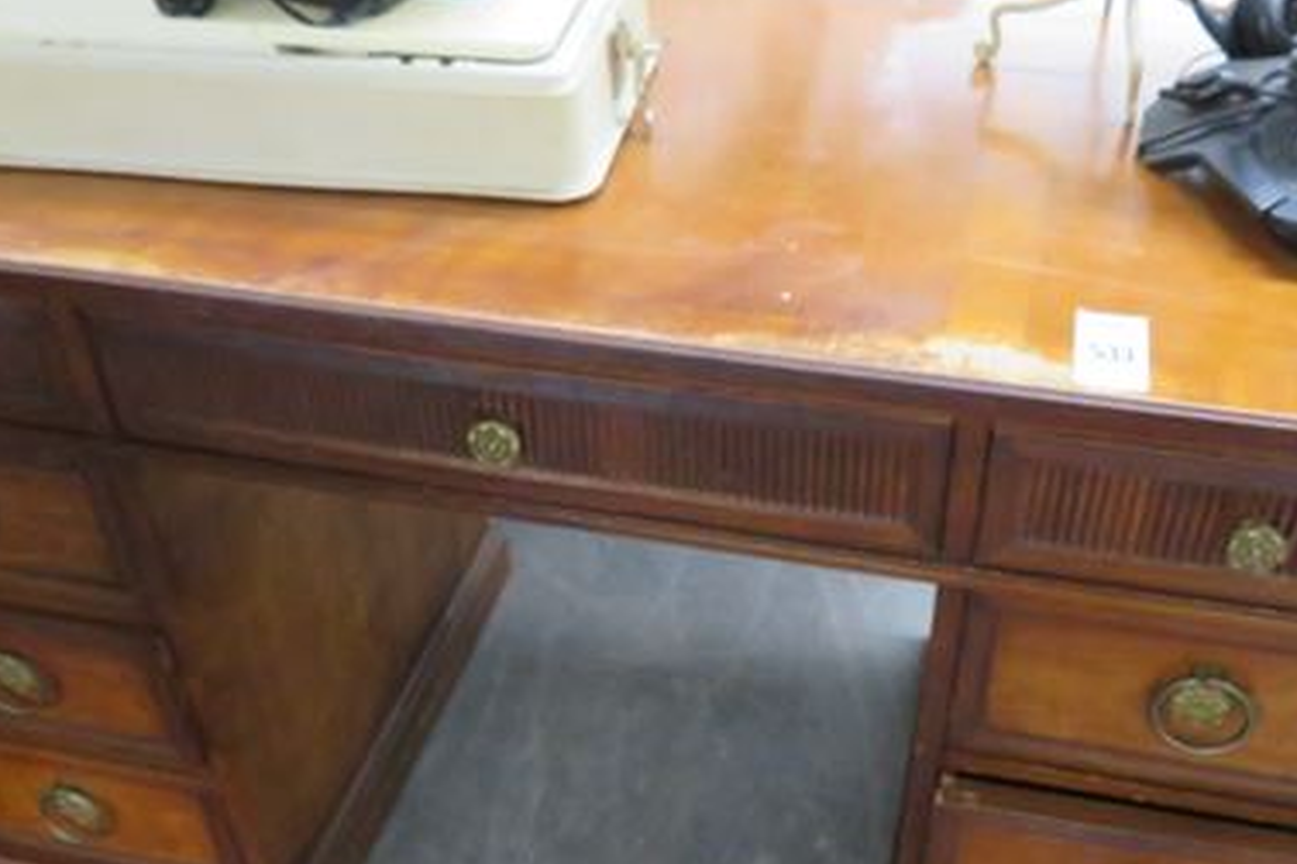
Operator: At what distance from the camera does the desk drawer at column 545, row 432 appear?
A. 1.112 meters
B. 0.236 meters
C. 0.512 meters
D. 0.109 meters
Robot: A.
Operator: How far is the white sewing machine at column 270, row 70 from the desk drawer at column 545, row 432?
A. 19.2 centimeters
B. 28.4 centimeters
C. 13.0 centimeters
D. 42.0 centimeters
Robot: B.
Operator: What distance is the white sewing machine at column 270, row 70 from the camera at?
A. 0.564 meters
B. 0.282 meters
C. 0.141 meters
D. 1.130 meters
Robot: D.
